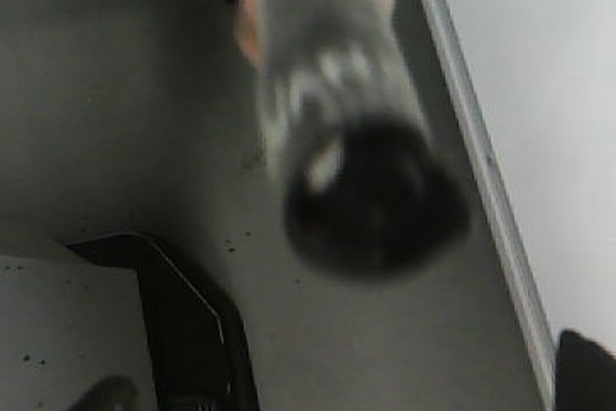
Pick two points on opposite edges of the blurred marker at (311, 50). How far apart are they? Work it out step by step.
Physical size ≈ 2.1 cm
Edge pixels: (255, 68), (394, 25)
Apparent size = √((394 - 255)² + (68 - 25)²) = 145 px
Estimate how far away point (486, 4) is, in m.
0.46
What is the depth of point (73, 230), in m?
1.15
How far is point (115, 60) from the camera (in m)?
1.23
